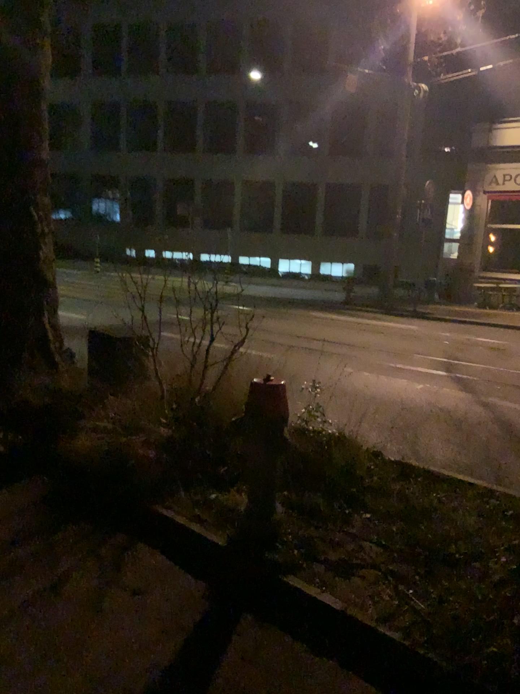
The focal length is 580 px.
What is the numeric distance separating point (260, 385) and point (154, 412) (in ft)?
4.79

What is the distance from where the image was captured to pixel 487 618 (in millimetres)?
2111

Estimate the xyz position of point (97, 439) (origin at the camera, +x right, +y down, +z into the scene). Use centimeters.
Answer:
(-100, 62, 359)

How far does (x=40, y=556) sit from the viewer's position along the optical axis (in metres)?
2.74

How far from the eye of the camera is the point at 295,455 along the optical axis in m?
3.50

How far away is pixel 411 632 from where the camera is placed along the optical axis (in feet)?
7.08

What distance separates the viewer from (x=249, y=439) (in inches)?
109

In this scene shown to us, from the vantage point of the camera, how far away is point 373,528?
287 centimetres

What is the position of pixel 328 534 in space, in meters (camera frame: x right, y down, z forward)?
(0.34, 0.95, 2.82)

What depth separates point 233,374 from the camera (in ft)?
13.3

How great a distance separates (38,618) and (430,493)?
2.06 meters

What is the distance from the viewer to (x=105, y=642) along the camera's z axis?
216 centimetres

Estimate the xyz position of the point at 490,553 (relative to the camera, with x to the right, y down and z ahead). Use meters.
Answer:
(0.95, 0.88, 2.37)

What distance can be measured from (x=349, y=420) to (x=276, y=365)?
0.67 meters

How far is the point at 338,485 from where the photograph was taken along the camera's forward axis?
3.31 meters
